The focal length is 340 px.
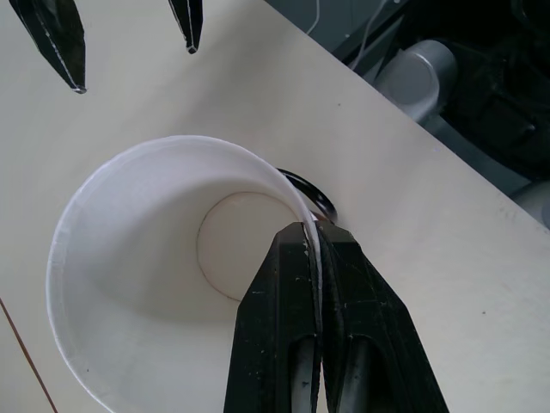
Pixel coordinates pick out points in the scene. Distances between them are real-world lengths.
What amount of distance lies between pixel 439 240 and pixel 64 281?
0.823ft

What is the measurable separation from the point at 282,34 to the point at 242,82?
0.063 m

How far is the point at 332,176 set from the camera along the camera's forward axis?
282 millimetres

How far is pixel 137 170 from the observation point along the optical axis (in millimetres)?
95

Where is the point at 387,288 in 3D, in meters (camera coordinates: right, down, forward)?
(0.022, 0.016, 0.067)

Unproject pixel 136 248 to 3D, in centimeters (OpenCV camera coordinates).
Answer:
(-4.6, 1.3, 11.2)

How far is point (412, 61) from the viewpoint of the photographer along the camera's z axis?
1.370 ft

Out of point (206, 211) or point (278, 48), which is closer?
point (206, 211)

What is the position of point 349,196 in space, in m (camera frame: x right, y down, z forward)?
(0.061, -0.009, 0.276)

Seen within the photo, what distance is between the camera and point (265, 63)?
0.321 metres

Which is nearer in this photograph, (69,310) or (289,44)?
(69,310)

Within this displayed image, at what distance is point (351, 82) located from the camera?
0.304 m

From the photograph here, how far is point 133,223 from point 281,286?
0.207 ft

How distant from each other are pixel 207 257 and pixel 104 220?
0.059m

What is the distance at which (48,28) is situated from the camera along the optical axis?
123 mm

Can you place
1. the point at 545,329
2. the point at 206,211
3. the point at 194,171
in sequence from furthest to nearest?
the point at 545,329 > the point at 206,211 > the point at 194,171

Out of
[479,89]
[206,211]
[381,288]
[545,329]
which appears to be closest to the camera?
[381,288]

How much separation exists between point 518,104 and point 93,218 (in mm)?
425

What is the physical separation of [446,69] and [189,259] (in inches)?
15.85

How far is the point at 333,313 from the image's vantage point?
2.54 inches

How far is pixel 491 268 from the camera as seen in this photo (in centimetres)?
24.9

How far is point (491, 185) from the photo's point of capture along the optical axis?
0.875 ft
